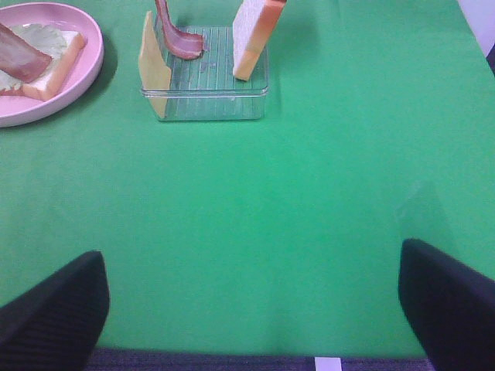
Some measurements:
[request] Which way should the camera turn, right or left, for the pink plate located at (18, 110) to still be visible after whatever is at the centre of the current view has left the frame?
A) right
B) left
[reply] B
[request] Pushing it away from the image centre, which direction does the bacon strip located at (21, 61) go: right or left?
A) right
B) left
[reply] B
[request] Which gripper side, left or right, should face away from the bacon strip for a sideways push, as the camera sees it?
A) left
B) right
[reply] B
[request] Suppose the image is cut down the middle and the two halves trade places. Would the part of the pink plate located at (18, 110) then sit in the left-hand half?
A) yes
B) no
[reply] B
